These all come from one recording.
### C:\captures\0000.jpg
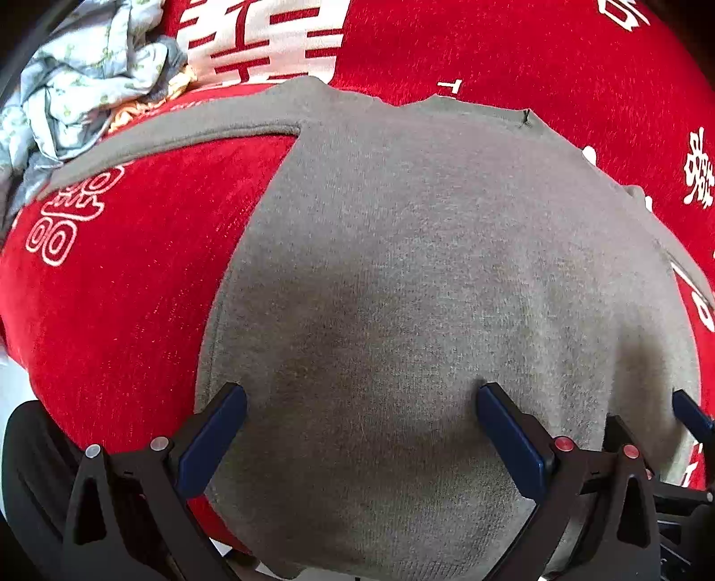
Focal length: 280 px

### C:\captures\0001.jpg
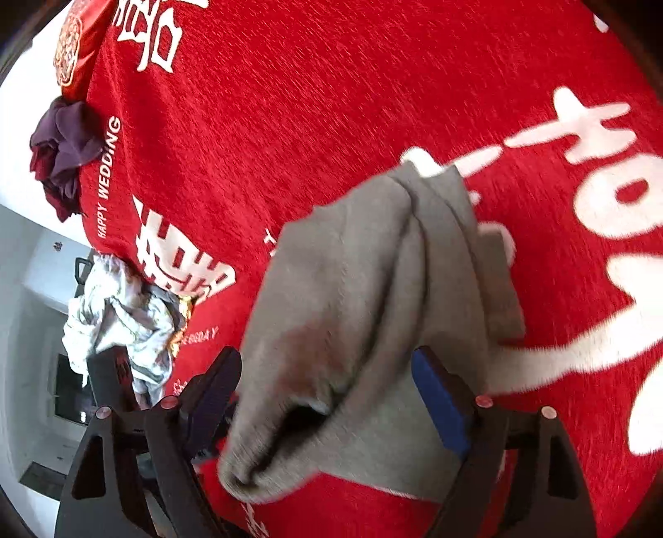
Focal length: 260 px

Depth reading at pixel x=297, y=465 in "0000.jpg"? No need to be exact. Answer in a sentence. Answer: The depth is 9 centimetres.
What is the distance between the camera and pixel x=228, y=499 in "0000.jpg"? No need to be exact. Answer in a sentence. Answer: Its depth is about 8 centimetres.
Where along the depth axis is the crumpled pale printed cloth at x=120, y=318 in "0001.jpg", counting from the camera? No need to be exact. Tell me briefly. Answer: 57 centimetres from the camera.
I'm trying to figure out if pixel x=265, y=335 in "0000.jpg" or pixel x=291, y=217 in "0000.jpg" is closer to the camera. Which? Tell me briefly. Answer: Closer: pixel x=265, y=335 in "0000.jpg"
